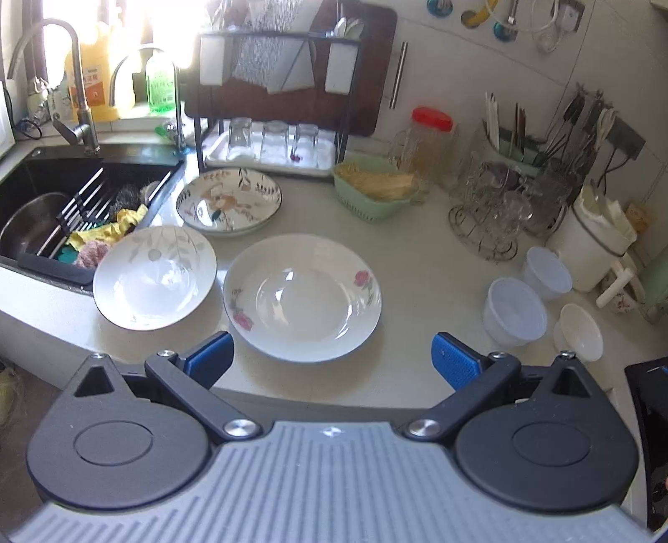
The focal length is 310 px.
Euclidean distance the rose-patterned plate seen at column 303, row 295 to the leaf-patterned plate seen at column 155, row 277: 22 cm.
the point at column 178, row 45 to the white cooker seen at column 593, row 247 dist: 110 cm.
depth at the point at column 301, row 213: 55 cm.
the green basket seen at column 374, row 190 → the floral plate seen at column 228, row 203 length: 26 cm.
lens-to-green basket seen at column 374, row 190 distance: 53 cm.
